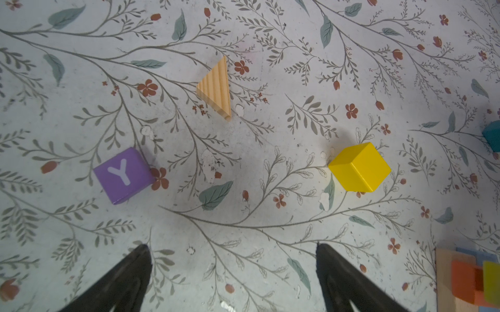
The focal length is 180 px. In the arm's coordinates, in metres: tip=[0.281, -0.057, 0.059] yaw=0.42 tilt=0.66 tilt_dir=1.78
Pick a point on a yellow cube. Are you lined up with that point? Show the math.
Yellow cube: at (360, 168)
Going straight down, the gripper lands at: (222, 230)
Offset right in the image ≈ 0.115 m
Offset up in the image ≈ 0.048 m
Image right, in the arm's axes = (cos(yaw), sin(yaw)) = (cos(0.42), sin(0.42)) = (0.913, 0.408)
Image up, in the arm's axes = (-sin(yaw), cos(yaw)) = (-0.408, 0.913)
Move = offset right × image right + offset up × image up = 0.115 × (0.913, 0.408) + 0.048 × (-0.408, 0.913) = (0.085, 0.091) m
Goal = tip + move = (0.281, -0.057) + (0.085, 0.091) = (0.366, 0.034) m
Length of the move = √(0.085² + 0.091²) = 0.125 m
Lined up (within 0.02 m)? 0.125 ≥ 0.02, so no
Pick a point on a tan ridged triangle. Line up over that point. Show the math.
Tan ridged triangle: at (212, 89)
Going straight down, the gripper lands at: (222, 230)
Offset right in the image ≈ -0.012 m
Offset up in the image ≈ 0.111 m
Image right, in the arm's axes = (cos(yaw), sin(yaw)) = (cos(0.42), sin(0.42)) = (0.913, 0.408)
Image up, in the arm's axes = (-sin(yaw), cos(yaw)) = (-0.408, 0.913)
Move = offset right × image right + offset up × image up = -0.012 × (0.913, 0.408) + 0.111 × (-0.408, 0.913) = (-0.056, 0.096) m
Goal = tip + move = (0.281, -0.057) + (-0.056, 0.096) = (0.225, 0.039) m
Length of the move = √((-0.056)² + 0.096²) = 0.111 m
Lined up to begin with (within 0.02 m)? 0.111 ≥ 0.02, so no
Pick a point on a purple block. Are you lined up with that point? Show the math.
Purple block: at (124, 176)
Going straight down, the gripper lands at: (222, 230)
Offset right in the image ≈ -0.075 m
Offset up in the image ≈ 0.041 m
Image right, in the arm's axes = (cos(yaw), sin(yaw)) = (cos(0.42), sin(0.42)) = (0.913, 0.408)
Image up, in the arm's axes = (-sin(yaw), cos(yaw)) = (-0.408, 0.913)
Move = offset right × image right + offset up × image up = -0.075 × (0.913, 0.408) + 0.041 × (-0.408, 0.913) = (-0.085, 0.007) m
Goal = tip + move = (0.281, -0.057) + (-0.085, 0.007) = (0.196, -0.050) m
Length of the move = √((-0.085)² + 0.007²) = 0.085 m
Lined up (within 0.02 m)? 0.085 ≥ 0.02, so no
